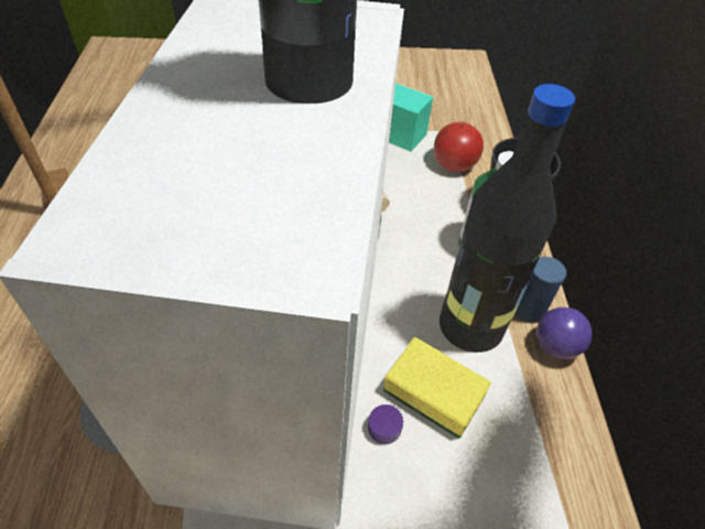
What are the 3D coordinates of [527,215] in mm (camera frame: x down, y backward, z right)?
(-41, -471, 147)

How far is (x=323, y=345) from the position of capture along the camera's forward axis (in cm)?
26.8

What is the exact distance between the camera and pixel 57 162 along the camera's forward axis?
80.2 cm

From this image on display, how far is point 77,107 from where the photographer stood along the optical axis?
89.0 cm

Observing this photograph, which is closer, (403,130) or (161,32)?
(403,130)

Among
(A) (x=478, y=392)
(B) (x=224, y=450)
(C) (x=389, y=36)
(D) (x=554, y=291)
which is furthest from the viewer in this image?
(D) (x=554, y=291)

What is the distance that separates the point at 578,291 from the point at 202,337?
3.325ft

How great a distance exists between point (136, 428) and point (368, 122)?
0.253 metres

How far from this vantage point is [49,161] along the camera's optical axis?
80.2 cm

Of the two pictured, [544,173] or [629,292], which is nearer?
[544,173]

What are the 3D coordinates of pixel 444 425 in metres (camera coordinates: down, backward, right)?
(0.160, -0.553, 0.091)

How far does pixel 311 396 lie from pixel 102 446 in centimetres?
32.6

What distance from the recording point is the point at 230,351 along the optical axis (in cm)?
28.3

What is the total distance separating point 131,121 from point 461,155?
52.8cm

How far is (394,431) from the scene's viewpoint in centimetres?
53.8

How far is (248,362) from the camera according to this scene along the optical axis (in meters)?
0.289

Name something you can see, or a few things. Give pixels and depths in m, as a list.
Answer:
- cylinder (541,290): 0.607 m
- cap (386,423): 0.543 m
- block (409,117): 0.808 m
- sponge (436,387): 0.555 m

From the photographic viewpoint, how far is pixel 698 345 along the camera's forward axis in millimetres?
765
